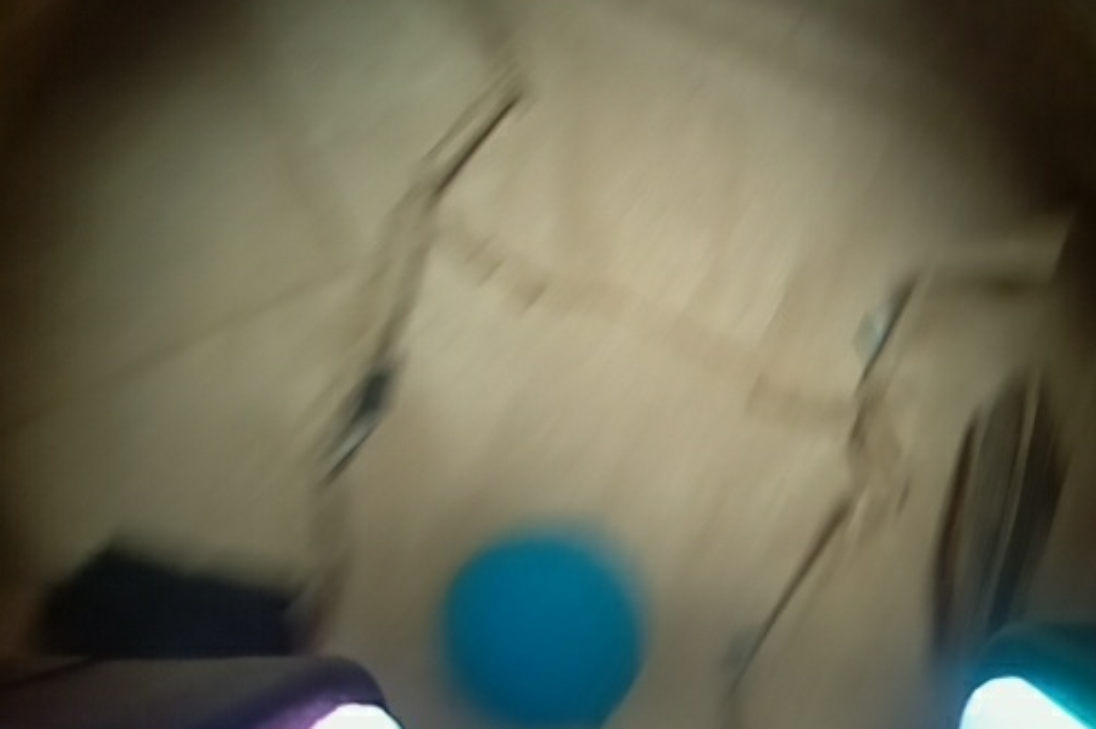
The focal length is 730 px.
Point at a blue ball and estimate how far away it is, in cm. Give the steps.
Pixel: (543, 622)
Edges: (444, 631), (642, 631)
Apparent span = 642 − 444 = 198 px
Physical span ≈ 4.4 cm
Distance from the camera = focal length × physical span ÷ apparent span = 730 × 4.4 ÷ 198 = 16.2 cm
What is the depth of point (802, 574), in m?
0.171
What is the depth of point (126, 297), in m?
0.147
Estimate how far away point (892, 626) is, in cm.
17.2
